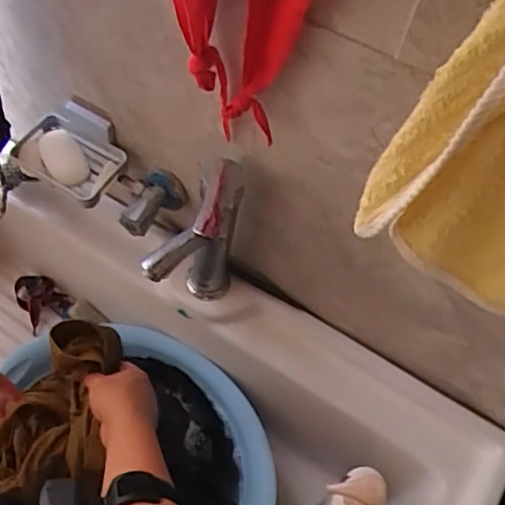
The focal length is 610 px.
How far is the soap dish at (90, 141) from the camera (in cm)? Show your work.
Edges: (39, 122), (110, 184)
True size ≈ 11.3 cm
Size in pixels = √((110 − 39)² + (184 − 122)²) = 94 px
Distance = focal length × true size ÷ size in pixels = 610 × 11.3 ÷ 94 = 73.3 cm
